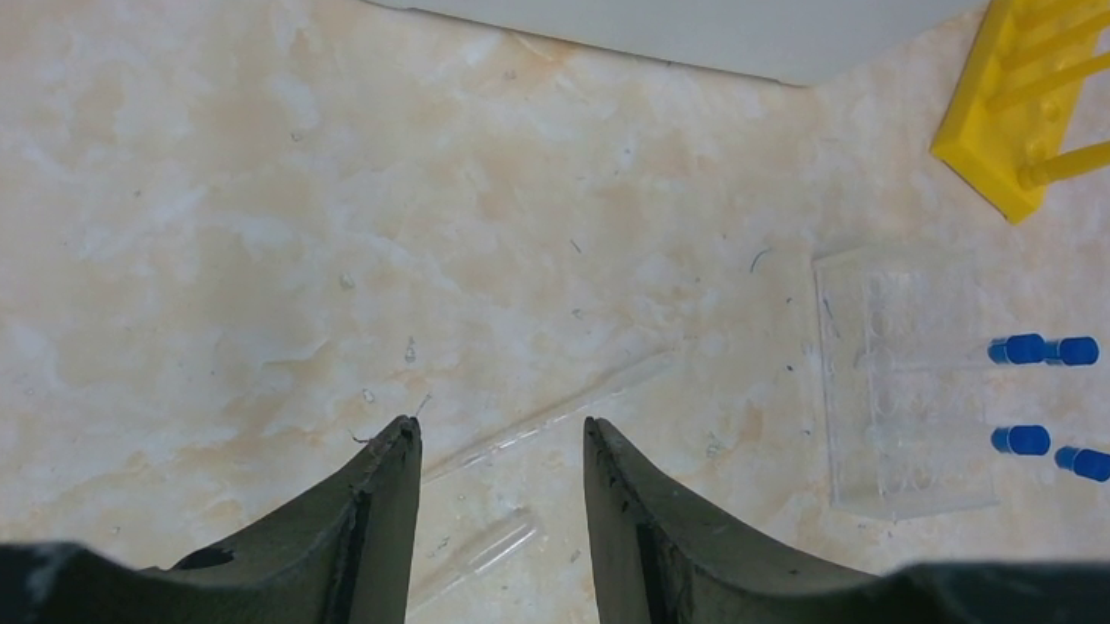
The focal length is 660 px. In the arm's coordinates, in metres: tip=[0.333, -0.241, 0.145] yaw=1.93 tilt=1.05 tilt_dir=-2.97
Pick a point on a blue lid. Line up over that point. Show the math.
Blue lid: pixel (1095, 463)
Spot straight below the gripper: (403, 441)
Error right in the image ≈ 0.285 m
Error up in the image ≈ -0.009 m
Image right, in the arm's axes = (cos(yaw), sin(yaw)) = (cos(1.93), sin(1.93)) = (-0.352, 0.936)
Image up, in the arm's axes = (-sin(yaw), cos(yaw)) = (-0.936, -0.352)
Move = error right × image right + error up × image up = 0.285 × (-0.352, 0.936) + (-0.009) × (-0.936, -0.352) = (-0.092, 0.270) m
New position = tip + move = (0.333, -0.241) + (-0.092, 0.270) = (0.241, 0.029) m
Length of the move = √((-0.092)² + 0.270²) = 0.285 m
Already lined up (within 0.02 m)? 0.285 ≥ 0.02, so no
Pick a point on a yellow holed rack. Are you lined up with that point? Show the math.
Yellow holed rack: pixel (1033, 61)
Spot straight below the gripper: (403, 441)
Error right in the image ≈ 0.361 m
Error up in the image ≈ 0.224 m
Image right, in the arm's axes = (cos(yaw), sin(yaw)) = (cos(1.93), sin(1.93)) = (-0.352, 0.936)
Image up, in the arm's axes = (-sin(yaw), cos(yaw)) = (-0.936, -0.352)
Move = error right × image right + error up × image up = 0.361 × (-0.352, 0.936) + 0.224 × (-0.936, -0.352) = (-0.337, 0.259) m
New position = tip + move = (0.333, -0.241) + (-0.337, 0.259) = (-0.004, 0.018) m
Length of the move = √((-0.337)² + 0.259²) = 0.425 m
Lined up (within 0.02 m)? 0.425 ≥ 0.02, so no
